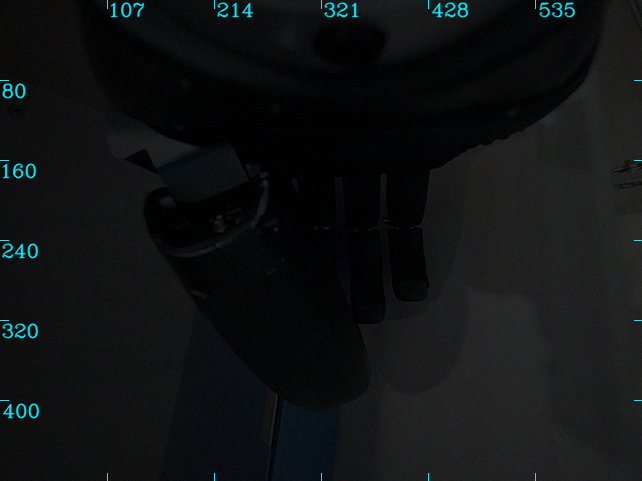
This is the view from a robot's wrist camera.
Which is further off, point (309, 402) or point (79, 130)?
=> point (79, 130)
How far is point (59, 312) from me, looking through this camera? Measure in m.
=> 0.257 m
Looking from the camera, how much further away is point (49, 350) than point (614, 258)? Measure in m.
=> 0.165 m
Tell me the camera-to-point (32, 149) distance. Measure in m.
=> 0.267 m
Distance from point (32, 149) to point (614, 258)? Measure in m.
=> 0.393 m
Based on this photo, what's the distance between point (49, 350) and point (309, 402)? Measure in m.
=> 0.282 m
